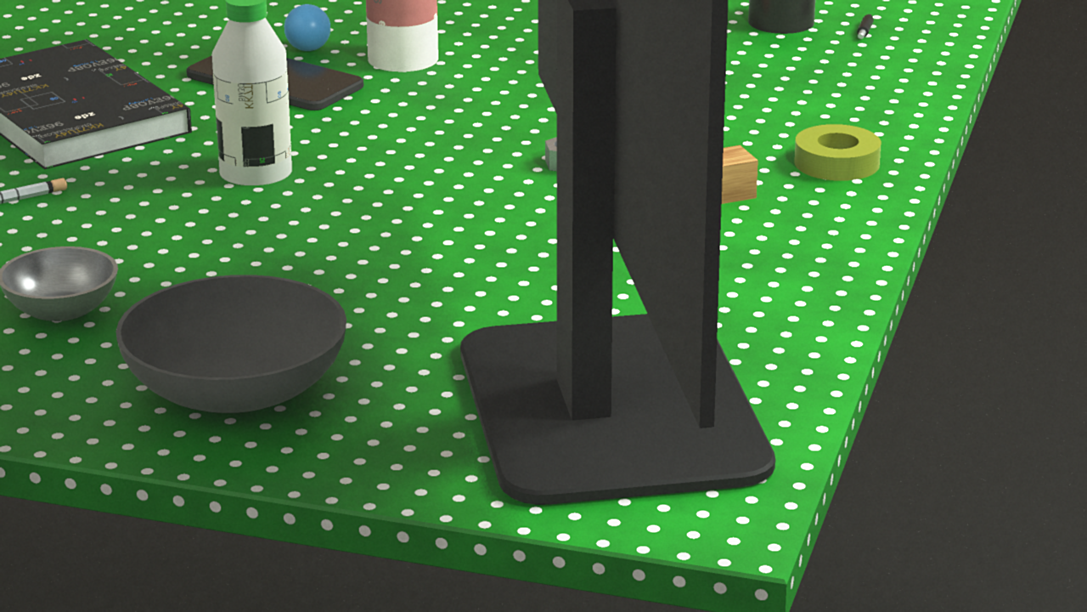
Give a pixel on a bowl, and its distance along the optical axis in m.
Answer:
(59, 281), 1.747 m

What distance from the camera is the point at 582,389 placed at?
5.115 ft

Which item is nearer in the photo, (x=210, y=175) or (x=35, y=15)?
(x=210, y=175)

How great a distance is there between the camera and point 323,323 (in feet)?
5.40

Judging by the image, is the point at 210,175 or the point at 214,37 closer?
the point at 210,175

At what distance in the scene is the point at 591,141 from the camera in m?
1.49

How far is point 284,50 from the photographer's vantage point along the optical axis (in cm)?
189.2

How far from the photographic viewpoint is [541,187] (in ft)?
6.26

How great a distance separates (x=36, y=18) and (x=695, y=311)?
1107 mm

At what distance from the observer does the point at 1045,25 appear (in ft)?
16.06

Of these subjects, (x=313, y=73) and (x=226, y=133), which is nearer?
(x=226, y=133)

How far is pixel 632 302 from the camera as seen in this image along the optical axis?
173.6cm

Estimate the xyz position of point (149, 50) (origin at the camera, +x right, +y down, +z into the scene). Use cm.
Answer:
(-34.0, -22.0, 216.8)

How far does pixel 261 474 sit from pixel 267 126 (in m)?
0.44

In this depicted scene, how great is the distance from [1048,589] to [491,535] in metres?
1.79

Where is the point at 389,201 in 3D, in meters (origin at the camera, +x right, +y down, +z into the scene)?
(-0.116, -0.079, 1.887)

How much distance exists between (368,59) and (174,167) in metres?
0.26

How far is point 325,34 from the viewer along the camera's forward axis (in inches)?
84.70

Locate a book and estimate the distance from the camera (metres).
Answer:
(81, 105), 1.999 metres
